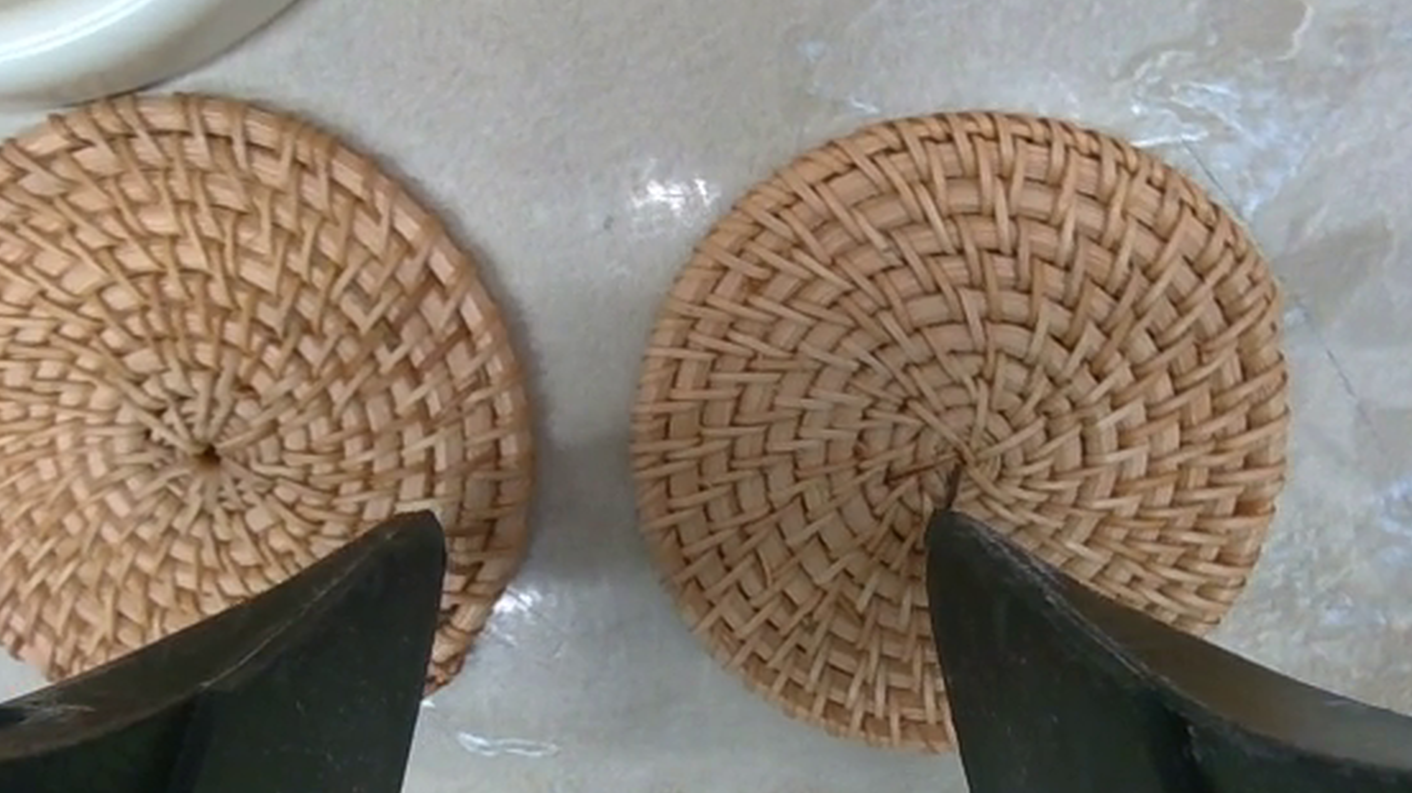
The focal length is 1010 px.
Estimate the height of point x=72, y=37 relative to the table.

1.6 centimeters.

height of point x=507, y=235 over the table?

0.0 centimeters.

